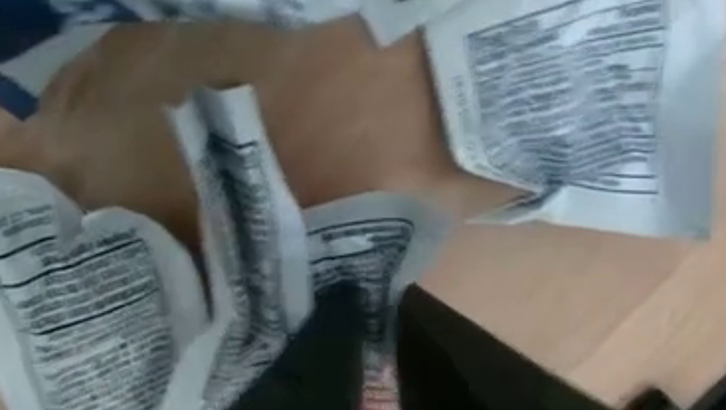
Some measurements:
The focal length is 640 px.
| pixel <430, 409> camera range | 8.2 centimetres |
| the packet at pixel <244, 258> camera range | 9.3 centimetres |
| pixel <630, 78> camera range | 9.9 centimetres |
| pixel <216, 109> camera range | 8.2 centimetres |
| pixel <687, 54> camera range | 10.1 centimetres |
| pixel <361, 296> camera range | 10.3 centimetres |
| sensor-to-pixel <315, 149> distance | 9.1 centimetres |
